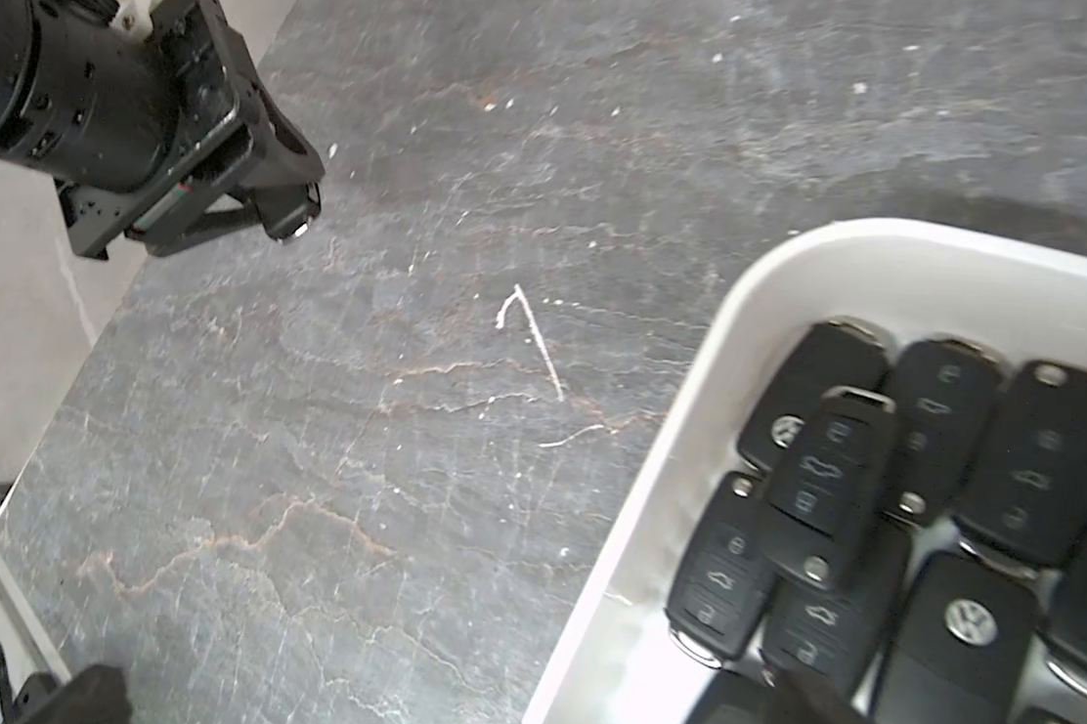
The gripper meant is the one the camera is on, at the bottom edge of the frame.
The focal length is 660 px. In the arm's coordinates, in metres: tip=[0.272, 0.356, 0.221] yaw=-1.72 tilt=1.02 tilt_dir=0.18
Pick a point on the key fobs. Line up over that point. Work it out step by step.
Key fobs: at (1044, 448)
Spot straight below the gripper: (697, 692)
Error right in the image ≈ 0.123 m
Error up in the image ≈ 0.068 m
Image right, in the arm's axes = (cos(yaw), sin(yaw)) = (cos(-1.72), sin(-1.72)) = (-0.149, -0.989)
Image up, in the arm's axes = (-sin(yaw), cos(yaw)) = (0.989, -0.149)
Move = error right × image right + error up × image up = 0.123 × (-0.149, -0.989) + 0.068 × (0.989, -0.149) = (0.049, -0.132) m
New position = tip + move = (0.272, 0.356) + (0.049, -0.132) = (0.321, 0.224) m
Distance to move = √(0.049² + (-0.132)²) = 0.141 m
Lined up before the move (within 0.02 m)? 0.141 ≥ 0.02, so no
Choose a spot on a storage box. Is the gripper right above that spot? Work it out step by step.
Storage box: at (1025, 286)
Spot straight below the gripper: (697, 692)
Error right in the image ≈ 0.125 m
Error up in the image ≈ 0.109 m
Image right, in the arm's axes = (cos(yaw), sin(yaw)) = (cos(-1.72), sin(-1.72)) = (-0.149, -0.989)
Image up, in the arm's axes = (-sin(yaw), cos(yaw)) = (0.989, -0.149)
Move = error right × image right + error up × image up = 0.125 × (-0.149, -0.989) + 0.109 × (0.989, -0.149) = (0.089, -0.140) m
New position = tip + move = (0.272, 0.356) + (0.089, -0.140) = (0.361, 0.216) m
Distance to move = √(0.089² + (-0.140)²) = 0.166 m
Lined up (within 0.02 m)? 0.166 ≥ 0.02, so no
